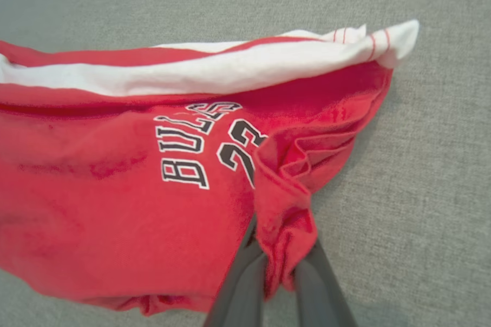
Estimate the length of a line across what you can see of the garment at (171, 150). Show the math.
True span ~ 13.3 cm
Edge pixels: (167, 44), (179, 307)
Span in the image = sqrt((179 - 167)**2 + (307 - 44)**2) = 263 px
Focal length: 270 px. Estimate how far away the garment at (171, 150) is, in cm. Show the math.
Distance from the camera = focal length * true span / span in the image = 270 * 13.3 / 263 = 13.7 cm
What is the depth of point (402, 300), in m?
0.106
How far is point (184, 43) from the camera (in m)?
0.188
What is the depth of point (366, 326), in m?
0.106
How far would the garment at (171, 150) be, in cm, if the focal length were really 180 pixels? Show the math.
Distance from the camera = focal length * true span / span in the image = 180 * 13.3 / 263 = 9.1 cm
